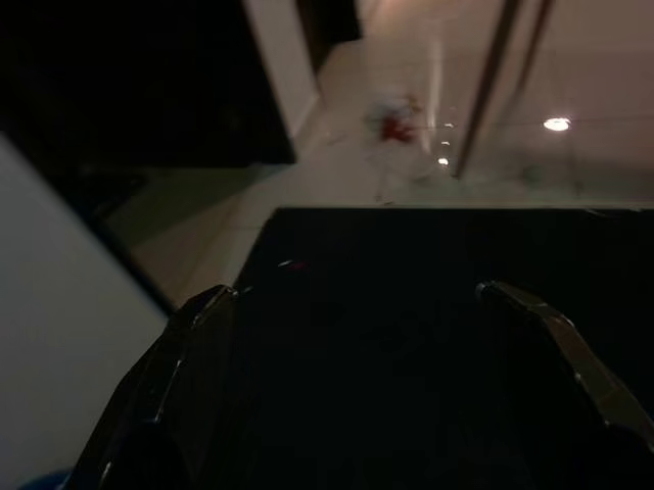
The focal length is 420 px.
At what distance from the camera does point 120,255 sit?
2.629 feet

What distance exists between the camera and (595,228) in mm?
964

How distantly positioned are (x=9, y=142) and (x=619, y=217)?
47.65 inches

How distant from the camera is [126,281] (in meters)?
0.818

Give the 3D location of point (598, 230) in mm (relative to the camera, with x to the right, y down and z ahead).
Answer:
(620, -30, 958)

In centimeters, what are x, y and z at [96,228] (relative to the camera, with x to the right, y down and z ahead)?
(-42.7, -2.7, 75.6)

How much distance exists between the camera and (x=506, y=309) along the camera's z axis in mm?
96

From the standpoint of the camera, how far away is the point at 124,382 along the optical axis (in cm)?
7.4

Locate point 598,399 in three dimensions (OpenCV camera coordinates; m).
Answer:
(0.043, 0.025, 0.066)

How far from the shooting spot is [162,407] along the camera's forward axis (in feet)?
0.220

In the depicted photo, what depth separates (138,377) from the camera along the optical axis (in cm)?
7.2

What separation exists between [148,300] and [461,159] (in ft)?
2.854

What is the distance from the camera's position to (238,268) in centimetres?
111.8

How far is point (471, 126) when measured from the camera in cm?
106.8
